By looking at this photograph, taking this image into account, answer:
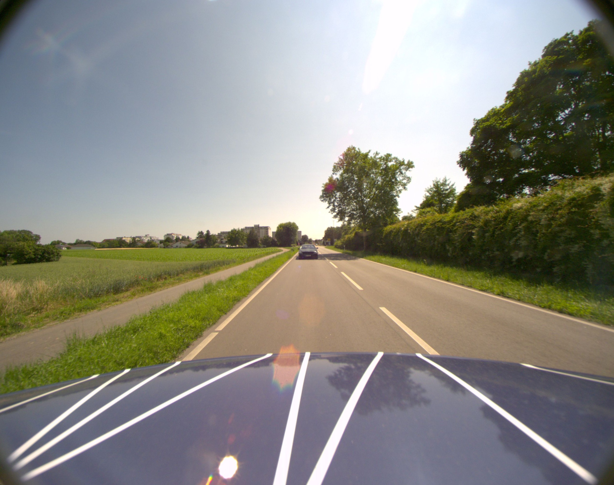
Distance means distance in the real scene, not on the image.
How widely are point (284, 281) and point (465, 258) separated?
28.8 feet

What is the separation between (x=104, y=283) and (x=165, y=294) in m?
3.20

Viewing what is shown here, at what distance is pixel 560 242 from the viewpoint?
20.8 ft

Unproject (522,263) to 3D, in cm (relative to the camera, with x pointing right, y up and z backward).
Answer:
(762, -65, -767)

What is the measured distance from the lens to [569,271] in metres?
6.28

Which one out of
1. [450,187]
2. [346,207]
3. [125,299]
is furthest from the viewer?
[346,207]

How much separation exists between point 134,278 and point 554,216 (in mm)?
17211

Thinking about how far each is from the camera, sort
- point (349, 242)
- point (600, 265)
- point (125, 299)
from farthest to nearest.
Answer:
1. point (349, 242)
2. point (125, 299)
3. point (600, 265)

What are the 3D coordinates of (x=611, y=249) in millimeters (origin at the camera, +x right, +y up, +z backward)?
(7595, -110, -5404)

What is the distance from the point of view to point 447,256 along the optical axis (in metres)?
11.9

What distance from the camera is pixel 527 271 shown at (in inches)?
301

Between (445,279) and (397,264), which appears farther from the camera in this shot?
(397,264)

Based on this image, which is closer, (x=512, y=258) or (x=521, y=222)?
(x=521, y=222)

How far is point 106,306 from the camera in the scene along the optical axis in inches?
335

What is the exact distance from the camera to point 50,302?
7.59 meters

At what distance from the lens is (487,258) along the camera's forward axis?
9.13 m

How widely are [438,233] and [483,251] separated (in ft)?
10.7

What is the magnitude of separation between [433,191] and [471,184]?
8.90m

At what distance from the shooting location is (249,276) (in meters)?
10.2

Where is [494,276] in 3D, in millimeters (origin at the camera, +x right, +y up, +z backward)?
(6882, -1177, -7980)

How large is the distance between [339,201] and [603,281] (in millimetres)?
26990

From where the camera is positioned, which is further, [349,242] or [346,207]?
[349,242]

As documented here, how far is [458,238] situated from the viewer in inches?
410
